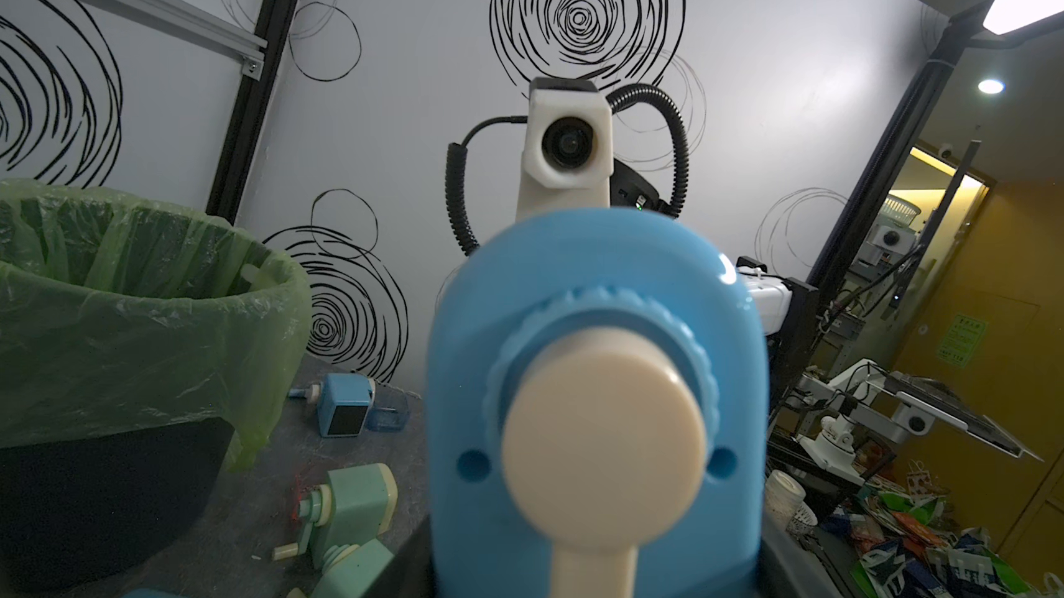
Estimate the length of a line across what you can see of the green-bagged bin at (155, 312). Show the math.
Real size ≈ 24.6 cm
Edges: (155, 201), (155, 490)
Apparent size = 490 - 201 = 289 px
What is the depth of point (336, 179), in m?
0.73
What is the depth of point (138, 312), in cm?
27.2
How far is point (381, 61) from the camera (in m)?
0.70
